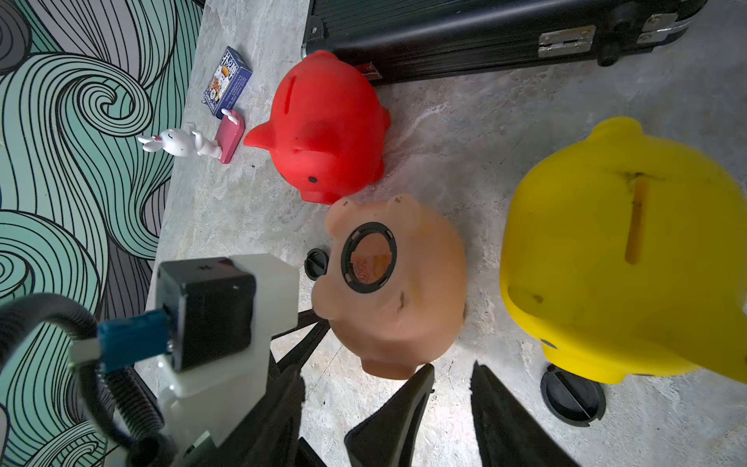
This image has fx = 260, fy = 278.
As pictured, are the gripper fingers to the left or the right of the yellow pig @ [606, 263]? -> Left
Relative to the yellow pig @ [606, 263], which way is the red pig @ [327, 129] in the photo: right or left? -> Left
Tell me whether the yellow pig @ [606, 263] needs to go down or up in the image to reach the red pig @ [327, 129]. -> Up
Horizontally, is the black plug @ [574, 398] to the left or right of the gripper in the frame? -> Right
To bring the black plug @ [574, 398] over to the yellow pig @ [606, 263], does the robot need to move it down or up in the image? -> Up
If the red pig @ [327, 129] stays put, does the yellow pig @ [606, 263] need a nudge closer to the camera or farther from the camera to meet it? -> Farther
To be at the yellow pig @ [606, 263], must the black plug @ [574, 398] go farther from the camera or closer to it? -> Closer
